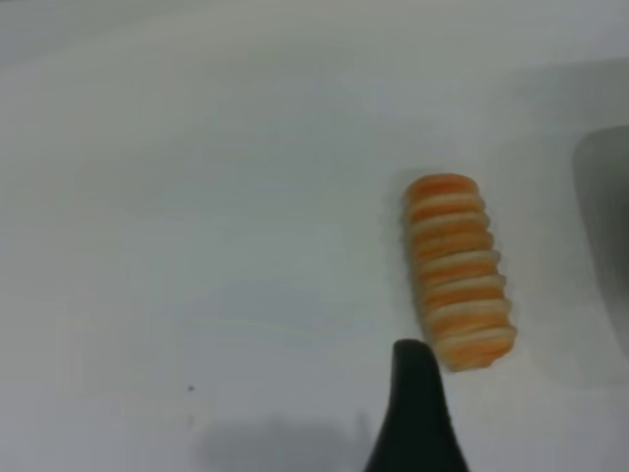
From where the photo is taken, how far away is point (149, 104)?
548mm

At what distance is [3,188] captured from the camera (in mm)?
521

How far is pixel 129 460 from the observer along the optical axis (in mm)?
440

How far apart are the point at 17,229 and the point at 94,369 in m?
0.136

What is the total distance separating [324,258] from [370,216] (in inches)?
2.06

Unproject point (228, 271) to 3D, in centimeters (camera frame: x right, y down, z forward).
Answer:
(-6.8, 2.8, 49.0)

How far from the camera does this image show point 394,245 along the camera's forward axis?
1.626ft

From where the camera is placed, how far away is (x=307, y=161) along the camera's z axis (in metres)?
0.525

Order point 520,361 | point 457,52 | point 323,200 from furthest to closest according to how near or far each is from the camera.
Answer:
point 457,52 → point 323,200 → point 520,361

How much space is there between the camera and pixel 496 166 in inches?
20.44

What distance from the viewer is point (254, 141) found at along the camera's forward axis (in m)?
0.533

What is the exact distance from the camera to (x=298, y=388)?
45.5 cm

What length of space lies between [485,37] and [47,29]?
1.320ft

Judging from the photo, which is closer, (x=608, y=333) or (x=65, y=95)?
(x=608, y=333)

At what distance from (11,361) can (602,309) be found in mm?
448

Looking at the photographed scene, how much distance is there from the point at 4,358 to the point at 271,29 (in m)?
0.359

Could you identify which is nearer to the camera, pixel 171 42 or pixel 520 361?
pixel 520 361

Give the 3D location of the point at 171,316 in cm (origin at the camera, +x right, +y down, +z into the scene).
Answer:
(-11.0, 6.2, 47.7)

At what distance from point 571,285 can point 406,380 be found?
41.6 centimetres

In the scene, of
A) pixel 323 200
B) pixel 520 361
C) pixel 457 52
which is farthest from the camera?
pixel 457 52

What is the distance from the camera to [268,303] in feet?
1.574

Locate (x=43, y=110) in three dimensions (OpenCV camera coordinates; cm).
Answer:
(-23.7, -11.0, 54.8)

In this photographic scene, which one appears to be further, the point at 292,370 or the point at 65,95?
the point at 65,95
